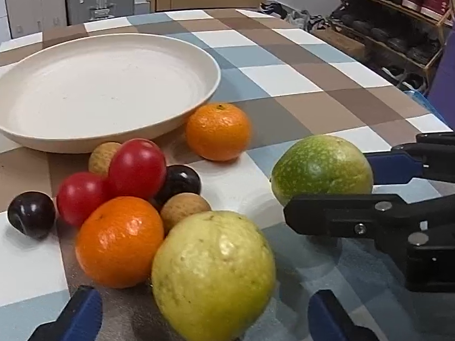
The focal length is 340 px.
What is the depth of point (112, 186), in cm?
15.8
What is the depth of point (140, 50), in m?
0.318
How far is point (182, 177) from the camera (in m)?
0.175
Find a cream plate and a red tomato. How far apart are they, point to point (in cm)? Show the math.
Cream plate: pixel (81, 94), depth ≈ 26.9 cm
Red tomato: pixel (138, 167), depth ≈ 15.4 cm
Offset in the image plane ≈ 11.1 cm
Depth offset = 26.9 − 15.4 = 11.5 cm
Straight-line distance = √(offset in the image plane² + depth offset²) = √(11.1² + 11.5²) = 16.0 cm
